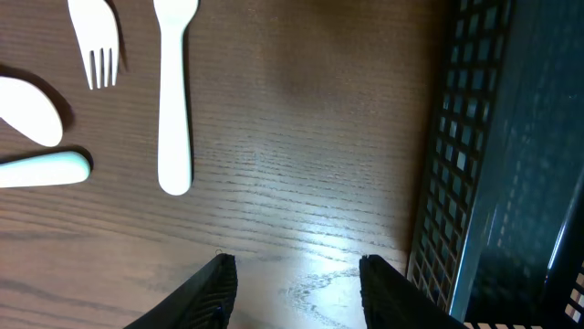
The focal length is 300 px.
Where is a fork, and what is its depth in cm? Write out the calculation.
Pixel: (99, 41)
Endpoints: (79, 46), (118, 35)
Apparent size = √((118 − 79)² + (46 − 35)²) = 41 px
Real size ≈ 2.5 cm
Depth = focal length × real size ÷ apparent size = 300 × 2.5 ÷ 41 = 18.3 cm
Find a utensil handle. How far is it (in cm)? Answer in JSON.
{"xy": [173, 101], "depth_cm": 18.4}
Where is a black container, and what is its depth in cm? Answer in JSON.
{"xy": [494, 184], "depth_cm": 11.0}
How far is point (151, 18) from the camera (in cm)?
17.5
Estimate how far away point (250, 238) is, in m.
0.217
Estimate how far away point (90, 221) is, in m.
0.219
